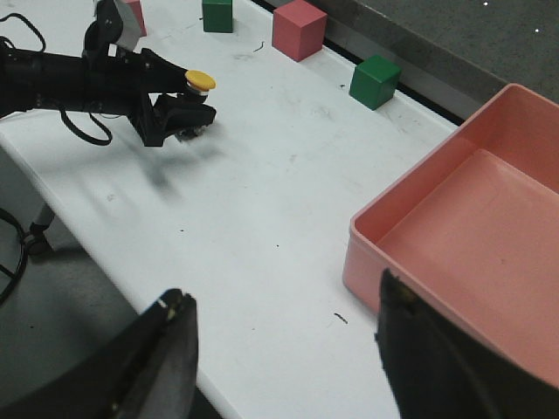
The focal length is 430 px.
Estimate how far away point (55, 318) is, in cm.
117.3
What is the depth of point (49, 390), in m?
0.069
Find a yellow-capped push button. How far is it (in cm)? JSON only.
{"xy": [196, 78], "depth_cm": 51.4}
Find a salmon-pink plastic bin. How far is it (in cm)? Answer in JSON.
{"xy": [465, 227], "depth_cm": 50.0}
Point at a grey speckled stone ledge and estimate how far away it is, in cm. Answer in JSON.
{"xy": [458, 50], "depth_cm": 56.3}
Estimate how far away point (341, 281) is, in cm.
45.3
